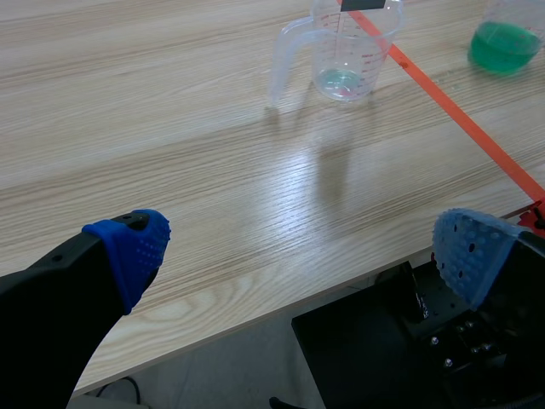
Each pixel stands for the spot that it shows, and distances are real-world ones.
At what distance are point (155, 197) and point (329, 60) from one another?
223 mm

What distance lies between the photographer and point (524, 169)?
340 mm

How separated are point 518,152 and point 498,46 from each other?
14.8 centimetres

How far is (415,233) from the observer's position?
0.298m

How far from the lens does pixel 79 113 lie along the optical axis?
0.369m

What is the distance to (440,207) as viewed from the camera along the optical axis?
12.33 inches

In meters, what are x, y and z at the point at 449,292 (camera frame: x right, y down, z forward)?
(0.255, 0.120, 0.487)

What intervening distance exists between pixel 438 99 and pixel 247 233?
0.285 m

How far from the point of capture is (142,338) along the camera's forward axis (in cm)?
24.6

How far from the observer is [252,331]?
905 millimetres

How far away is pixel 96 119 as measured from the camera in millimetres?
365

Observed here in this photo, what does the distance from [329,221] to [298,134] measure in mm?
111

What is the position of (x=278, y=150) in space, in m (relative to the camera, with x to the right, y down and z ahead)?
(0.004, -0.062, 0.346)

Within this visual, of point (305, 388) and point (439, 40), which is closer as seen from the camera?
point (439, 40)

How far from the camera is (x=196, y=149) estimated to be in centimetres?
34.5

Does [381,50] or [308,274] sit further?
[381,50]

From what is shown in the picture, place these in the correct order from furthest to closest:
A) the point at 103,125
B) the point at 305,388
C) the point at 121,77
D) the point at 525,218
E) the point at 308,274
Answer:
1. the point at 305,388
2. the point at 121,77
3. the point at 103,125
4. the point at 525,218
5. the point at 308,274

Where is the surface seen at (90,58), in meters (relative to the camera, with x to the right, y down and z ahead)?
(-0.236, -0.195, 0.424)

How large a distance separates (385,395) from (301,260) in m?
0.276

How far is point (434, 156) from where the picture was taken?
1.138 ft

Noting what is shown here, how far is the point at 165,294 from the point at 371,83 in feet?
1.008

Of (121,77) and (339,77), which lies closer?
(339,77)

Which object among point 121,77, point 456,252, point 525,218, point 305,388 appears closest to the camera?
point 456,252
